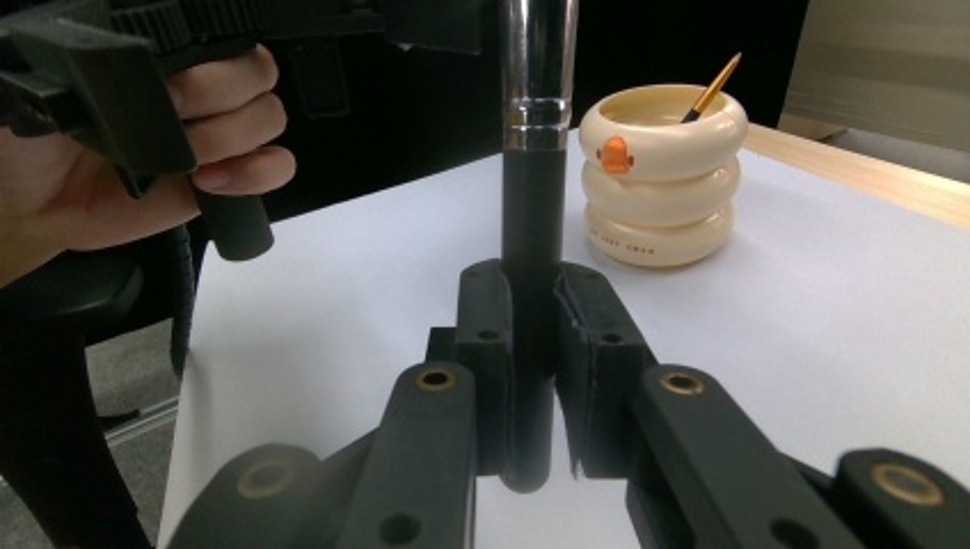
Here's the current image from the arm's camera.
Side to side, the width of the cup @ (662, 170) is about 0.096 m.
The estimated depth of the cup @ (662, 170) from the camera is 0.290 m.
